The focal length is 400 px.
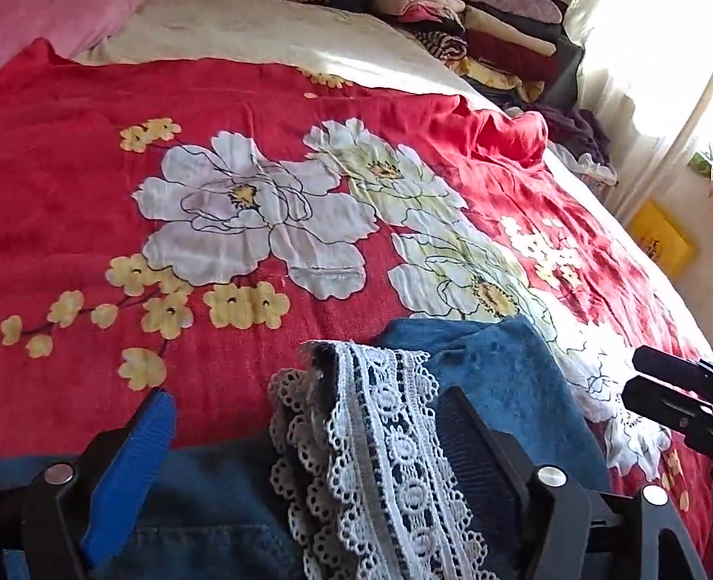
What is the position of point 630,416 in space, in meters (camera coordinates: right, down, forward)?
(0.216, 0.095, 0.249)

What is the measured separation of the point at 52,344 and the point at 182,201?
0.406ft

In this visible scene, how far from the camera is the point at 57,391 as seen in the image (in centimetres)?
13.9

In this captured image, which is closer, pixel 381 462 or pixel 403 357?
pixel 381 462

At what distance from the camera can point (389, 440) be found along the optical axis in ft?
0.464

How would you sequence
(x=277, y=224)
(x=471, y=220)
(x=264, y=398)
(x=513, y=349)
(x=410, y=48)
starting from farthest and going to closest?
(x=410, y=48), (x=471, y=220), (x=277, y=224), (x=513, y=349), (x=264, y=398)

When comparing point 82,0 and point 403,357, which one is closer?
point 403,357

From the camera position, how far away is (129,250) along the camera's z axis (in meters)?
0.200

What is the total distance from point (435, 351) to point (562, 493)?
0.141 meters

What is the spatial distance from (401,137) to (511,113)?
1.320 metres

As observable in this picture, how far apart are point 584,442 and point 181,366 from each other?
0.220 meters

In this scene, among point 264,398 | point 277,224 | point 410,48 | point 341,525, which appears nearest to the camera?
point 341,525

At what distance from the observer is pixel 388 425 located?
147mm

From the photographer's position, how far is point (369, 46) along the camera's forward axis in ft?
2.903

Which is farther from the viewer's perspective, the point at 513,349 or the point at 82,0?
the point at 82,0

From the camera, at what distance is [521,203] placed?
0.426 metres

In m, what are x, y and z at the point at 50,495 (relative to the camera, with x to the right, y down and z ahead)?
(-0.059, 0.041, 0.055)

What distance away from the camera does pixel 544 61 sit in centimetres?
150.2

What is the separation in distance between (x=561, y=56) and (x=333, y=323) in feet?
6.441

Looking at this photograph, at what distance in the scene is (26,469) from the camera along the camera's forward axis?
97 millimetres

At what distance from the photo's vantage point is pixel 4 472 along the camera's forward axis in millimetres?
92

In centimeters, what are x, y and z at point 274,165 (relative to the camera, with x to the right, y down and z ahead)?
(-6.1, -9.6, 29.5)

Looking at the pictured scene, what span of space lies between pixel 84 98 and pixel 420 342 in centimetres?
38.2
